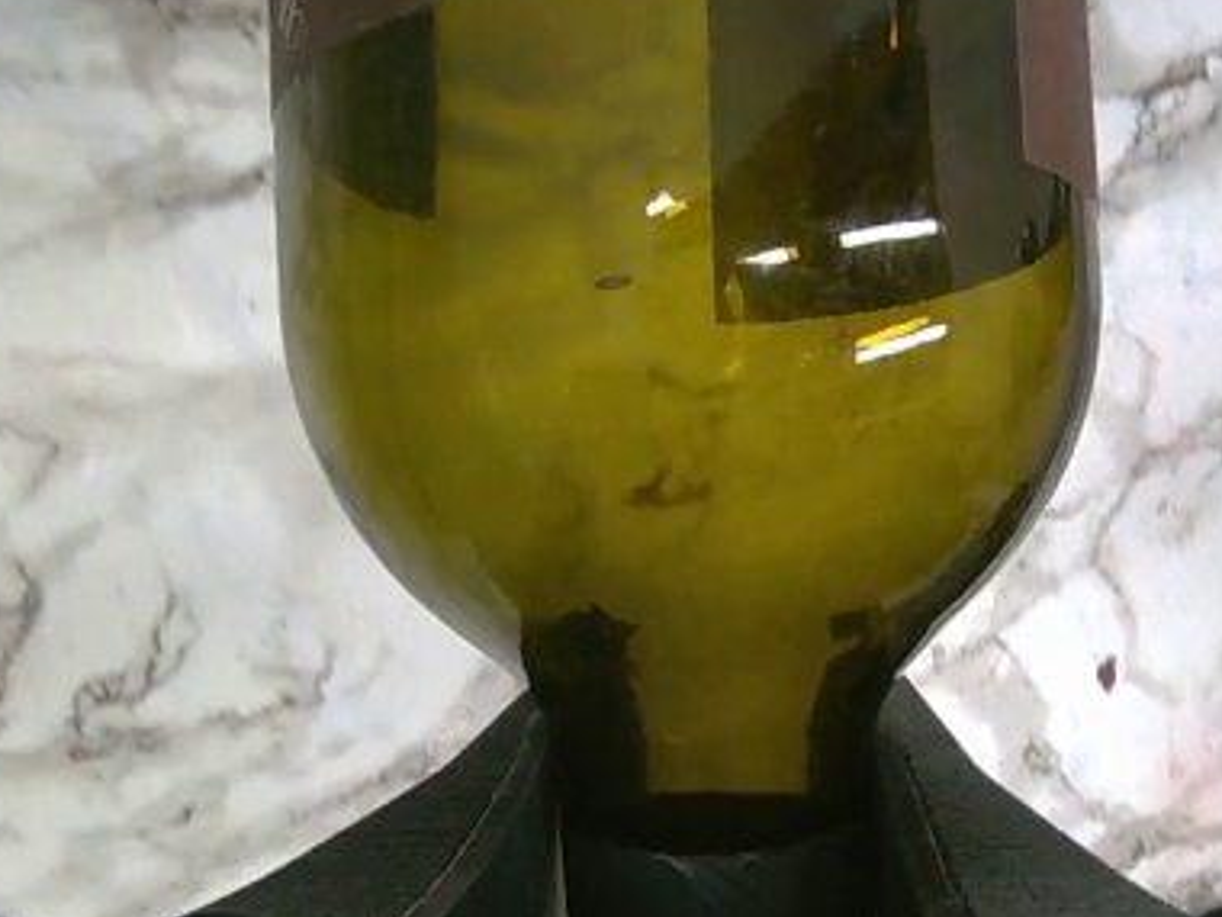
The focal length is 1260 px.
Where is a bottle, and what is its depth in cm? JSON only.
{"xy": [686, 165], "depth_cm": 9.6}
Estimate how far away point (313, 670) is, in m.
0.260
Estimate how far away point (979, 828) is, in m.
0.095
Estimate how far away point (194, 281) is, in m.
0.248
